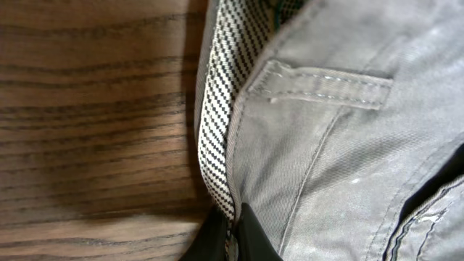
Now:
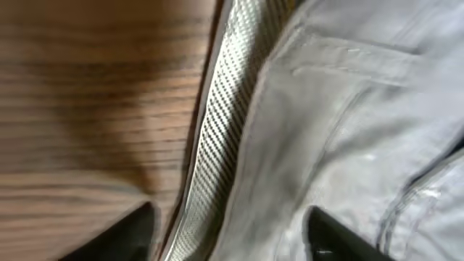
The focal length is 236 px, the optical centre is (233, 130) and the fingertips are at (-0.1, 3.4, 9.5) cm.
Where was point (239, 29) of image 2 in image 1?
[222, 69]
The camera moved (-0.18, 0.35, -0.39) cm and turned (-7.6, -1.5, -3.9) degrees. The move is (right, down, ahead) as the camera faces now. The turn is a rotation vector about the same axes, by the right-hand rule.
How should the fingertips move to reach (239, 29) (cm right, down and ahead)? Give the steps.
Match in image 1: (222, 69)
Lens distortion: small
With the camera's turn undone = (222, 69) rotated by (7.6, 1.5, 3.9) degrees = (233, 34)
Parallax in x = 233 - 239 = -6 px, too small to triangulate
Estimated depth ≈ 8.0 cm
Right of the camera = (x - centre x) × depth / focal length = (239 - 233) × 8.0 / 236 = 0.2 cm
Down from the camera = (y - centre y) × depth / focal length = (29 - 130) × 8.0 / 236 = -3.4 cm
From the fingertips = (right, down, depth) - fingertips = (0.2, -3.4, 8.0) - (-0.1, 3.4, 9.5) = (0.3, -6.8, -1.5) cm
Between the fingers? no
